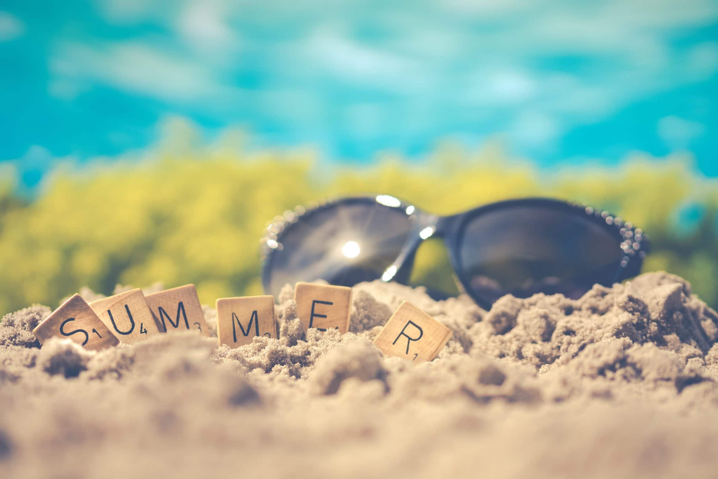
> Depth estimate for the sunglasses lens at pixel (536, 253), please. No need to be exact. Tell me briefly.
Maybe 27 cm.
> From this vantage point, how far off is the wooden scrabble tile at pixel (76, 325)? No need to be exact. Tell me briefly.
Estimated at 18 cm.
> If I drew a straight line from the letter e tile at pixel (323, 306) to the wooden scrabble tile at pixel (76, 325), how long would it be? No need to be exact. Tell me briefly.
Close to 7 cm.
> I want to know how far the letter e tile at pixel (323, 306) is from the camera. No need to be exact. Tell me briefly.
Somewhere near 19 cm.
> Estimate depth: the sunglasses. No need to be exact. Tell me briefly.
27 cm or so.
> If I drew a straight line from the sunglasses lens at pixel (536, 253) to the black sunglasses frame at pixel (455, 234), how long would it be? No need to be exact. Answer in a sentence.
They're about 3 cm apart.
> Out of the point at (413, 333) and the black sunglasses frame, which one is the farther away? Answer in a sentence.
The black sunglasses frame is further away.
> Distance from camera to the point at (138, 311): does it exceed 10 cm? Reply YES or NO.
YES
